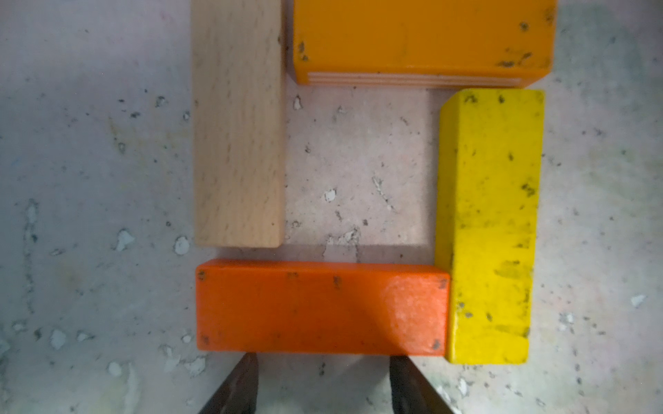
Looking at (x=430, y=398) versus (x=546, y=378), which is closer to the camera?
(x=430, y=398)

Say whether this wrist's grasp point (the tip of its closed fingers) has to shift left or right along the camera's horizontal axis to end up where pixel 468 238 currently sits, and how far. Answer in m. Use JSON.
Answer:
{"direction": "right", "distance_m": 0.050}

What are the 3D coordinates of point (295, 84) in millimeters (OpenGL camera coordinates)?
(-11, 48, -87)

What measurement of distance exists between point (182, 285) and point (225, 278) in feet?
0.081

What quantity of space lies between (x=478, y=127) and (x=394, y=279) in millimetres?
56

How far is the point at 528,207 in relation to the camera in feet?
0.261

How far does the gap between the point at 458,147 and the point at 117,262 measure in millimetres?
132

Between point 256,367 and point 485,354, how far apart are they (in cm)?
8.3

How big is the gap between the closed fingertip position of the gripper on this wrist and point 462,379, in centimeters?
5.9

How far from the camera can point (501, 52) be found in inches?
3.02

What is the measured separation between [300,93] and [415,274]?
0.246ft

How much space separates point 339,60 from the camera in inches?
2.99

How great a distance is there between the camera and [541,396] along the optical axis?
98 millimetres

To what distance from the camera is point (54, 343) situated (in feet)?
0.298

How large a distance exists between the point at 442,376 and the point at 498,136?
0.090m

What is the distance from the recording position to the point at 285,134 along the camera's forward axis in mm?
86

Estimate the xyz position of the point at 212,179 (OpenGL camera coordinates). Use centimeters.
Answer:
(-3.7, 1.2, -7.6)

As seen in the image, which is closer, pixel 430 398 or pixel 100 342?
pixel 430 398

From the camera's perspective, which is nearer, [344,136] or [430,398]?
[430,398]

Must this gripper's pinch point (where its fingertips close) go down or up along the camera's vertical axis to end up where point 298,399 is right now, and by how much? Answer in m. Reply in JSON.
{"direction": "down", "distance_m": 0.017}

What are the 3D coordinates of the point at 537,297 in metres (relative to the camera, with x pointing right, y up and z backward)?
(0.088, -0.029, -0.095)

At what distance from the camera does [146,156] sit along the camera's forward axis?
87mm

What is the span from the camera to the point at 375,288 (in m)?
0.082

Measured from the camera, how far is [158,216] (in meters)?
0.089

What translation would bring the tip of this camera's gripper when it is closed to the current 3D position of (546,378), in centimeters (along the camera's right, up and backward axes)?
(9.4, -1.2, -0.3)
